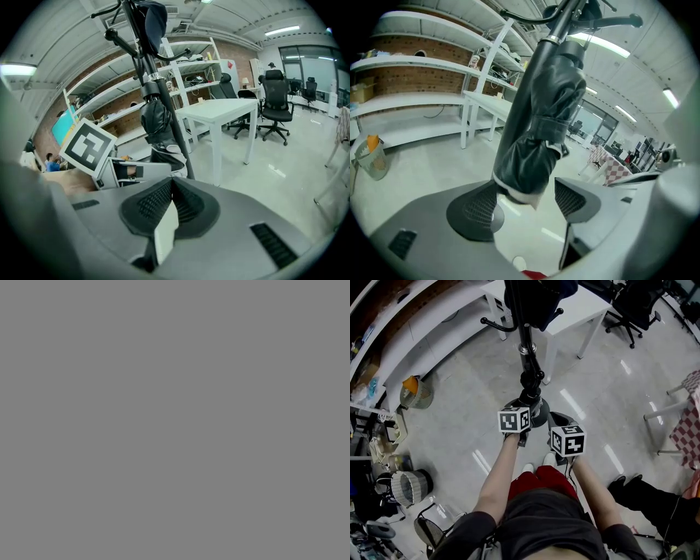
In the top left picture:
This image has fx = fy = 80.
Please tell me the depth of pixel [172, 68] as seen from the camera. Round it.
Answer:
Approximately 107cm
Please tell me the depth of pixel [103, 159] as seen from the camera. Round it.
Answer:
Approximately 9cm
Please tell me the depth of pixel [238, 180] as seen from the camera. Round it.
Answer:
Approximately 71cm
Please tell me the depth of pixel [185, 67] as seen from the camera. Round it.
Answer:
Approximately 119cm
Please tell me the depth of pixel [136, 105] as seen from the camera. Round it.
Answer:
Approximately 115cm
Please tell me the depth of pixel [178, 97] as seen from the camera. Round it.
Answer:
Approximately 179cm
